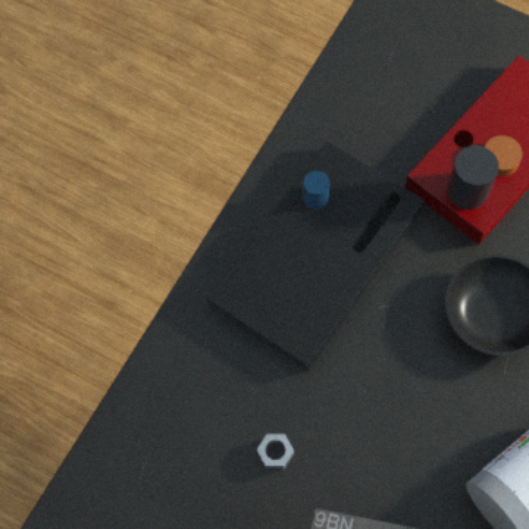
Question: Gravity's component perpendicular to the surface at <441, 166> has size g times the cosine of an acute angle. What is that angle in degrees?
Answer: 0 deg.

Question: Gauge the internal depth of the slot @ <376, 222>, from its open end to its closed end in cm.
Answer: 1.4cm.

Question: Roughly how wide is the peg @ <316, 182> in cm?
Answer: 2.2cm.

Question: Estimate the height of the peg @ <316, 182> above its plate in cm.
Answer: 3.1cm.

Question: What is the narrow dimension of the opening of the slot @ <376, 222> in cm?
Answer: 1.2cm.

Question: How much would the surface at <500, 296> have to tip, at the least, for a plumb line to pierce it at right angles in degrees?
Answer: 1 deg.

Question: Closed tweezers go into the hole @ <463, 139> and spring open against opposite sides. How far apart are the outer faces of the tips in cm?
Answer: 1.8cm.

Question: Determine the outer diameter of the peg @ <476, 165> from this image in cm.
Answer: 3.6cm.

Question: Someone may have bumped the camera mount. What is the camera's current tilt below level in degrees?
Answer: 69 deg.

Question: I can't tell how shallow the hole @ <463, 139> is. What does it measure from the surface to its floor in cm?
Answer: 1.7cm.

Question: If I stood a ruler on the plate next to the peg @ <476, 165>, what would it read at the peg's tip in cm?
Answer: 5.0cm.

